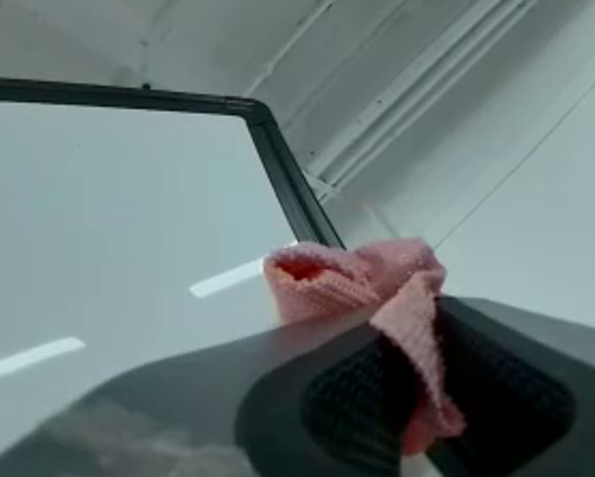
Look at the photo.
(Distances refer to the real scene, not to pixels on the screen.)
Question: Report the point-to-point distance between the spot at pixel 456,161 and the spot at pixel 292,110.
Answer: about 1.18 meters

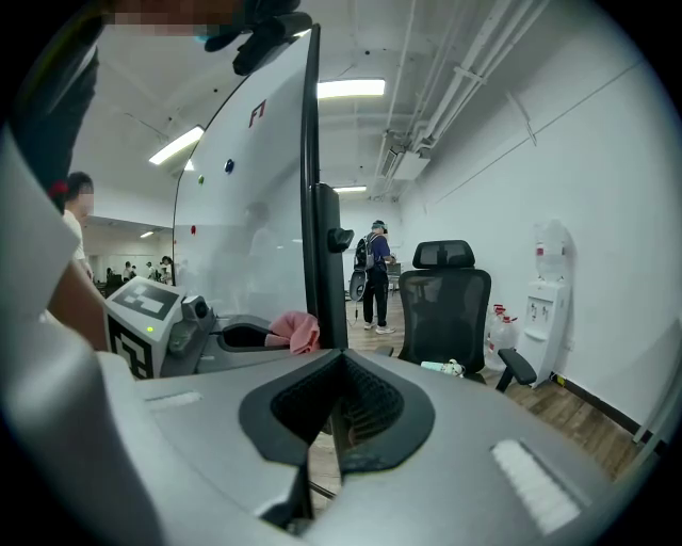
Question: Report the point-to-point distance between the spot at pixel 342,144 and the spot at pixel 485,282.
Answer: about 3.69 meters

